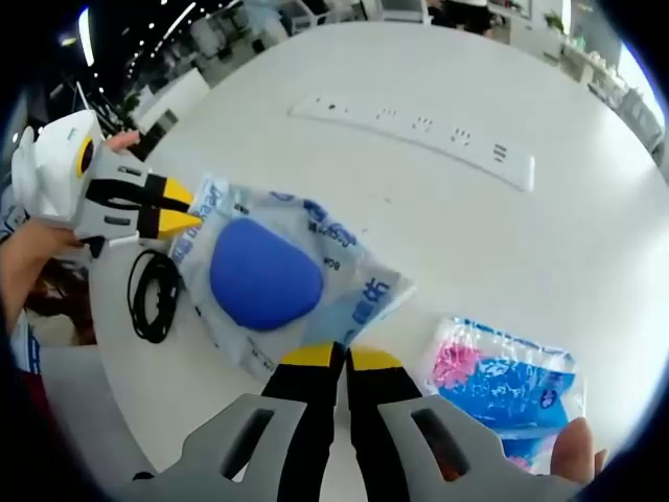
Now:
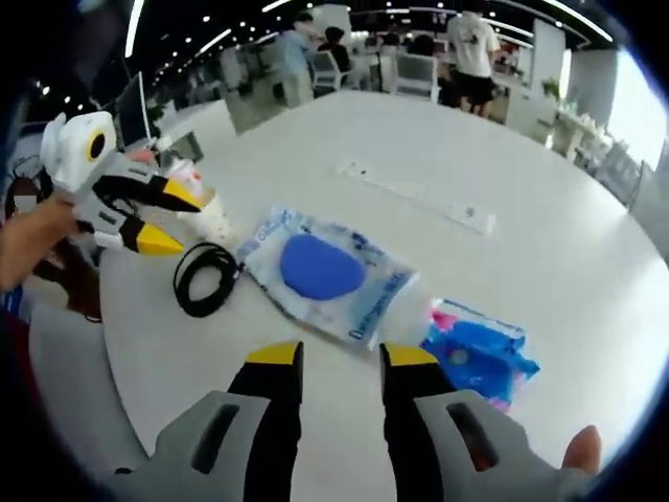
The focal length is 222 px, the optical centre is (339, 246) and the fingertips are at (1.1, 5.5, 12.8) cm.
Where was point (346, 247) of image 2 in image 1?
[295, 230]
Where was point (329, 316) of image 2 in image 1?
[270, 359]
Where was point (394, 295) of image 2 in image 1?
[371, 328]
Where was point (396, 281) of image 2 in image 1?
[374, 300]
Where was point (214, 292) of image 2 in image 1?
[157, 316]
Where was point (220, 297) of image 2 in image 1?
[164, 322]
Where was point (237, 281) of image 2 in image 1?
[177, 300]
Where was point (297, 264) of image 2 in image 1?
[230, 270]
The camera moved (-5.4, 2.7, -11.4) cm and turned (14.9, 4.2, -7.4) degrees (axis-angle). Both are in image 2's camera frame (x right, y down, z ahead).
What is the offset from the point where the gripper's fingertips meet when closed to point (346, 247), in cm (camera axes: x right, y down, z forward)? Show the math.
Match in image 1: (295, 230)
Lens distortion: small
With the camera's turn undone = (295, 230) rotated by (-14.9, -4.2, 7.4) degrees = (276, 281)
Shift in x = 276 - 346 = -70 px
Pixels from centre = 276 - 339 = -63 px
Depth = (focal length * move right - pixels from centre * move ahead) / shift = (222 * (-5.4) - (-63) * (-11.4)) / (-70) = (-1198.8 - 718.2) / (-70) = -1917 / (-70) = 27.4 cm
Right of the camera = (x - centre x) * depth / focal length = (346 - 339) * 27.4 / 222 = 0.9 cm
Down from the camera = (y - centre y) * depth / focal length = (247 - 246) * 27.4 / 222 = 0.1 cm
From the fingertips = (right, down, depth) - fingertips = (0.9, 0.1, 27.4) - (1.1, 5.5, 12.8) = (-0.2, -5.4, 14.6) cm
Is that point where the fingertips would close? no
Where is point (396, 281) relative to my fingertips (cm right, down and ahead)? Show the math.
Match in image 1: (374, 300)
Lens distortion: small
With the camera's turn undone = (374, 300) rotated by (-14.9, -4.2, 7.4) degrees = (348, 370)
Shift in y = 370 - 281 = 89 px
Pixels from centre = 370 - 246 = 124 px
Depth = (focal length * move down - pixels from centre * move ahead) / shift = (222 * 2.7 - 124 * (-11.4)) / 89 = (599.4 - (-1413.6)) / 89 = 2013 / 89 = 22.6 cm
Right of the camera ~ 6.0 cm
Down from the camera ~ 3.7 cm
From the fingertips = (right, down, depth) - fingertips = (6.0, 3.7, 22.6) - (1.1, 5.5, 12.8) = (4.9, -1.8, 9.8) cm
Is that point where the fingertips would close? no
